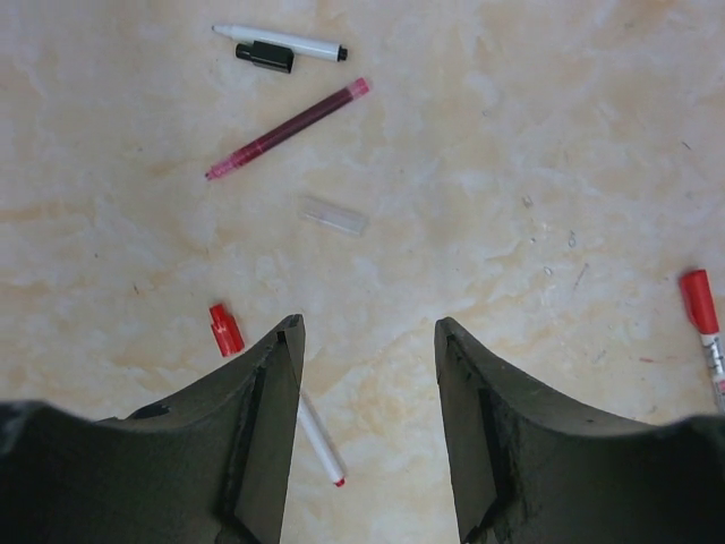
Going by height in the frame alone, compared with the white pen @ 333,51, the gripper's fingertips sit lower.
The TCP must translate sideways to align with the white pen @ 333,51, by 2.4 cm to the left.
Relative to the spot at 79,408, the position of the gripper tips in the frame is higher.
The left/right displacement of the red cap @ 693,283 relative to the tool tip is 20.5 cm to the right.
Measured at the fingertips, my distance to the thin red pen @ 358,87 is 18.0 cm.
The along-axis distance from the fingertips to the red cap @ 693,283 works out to 9.5 cm.
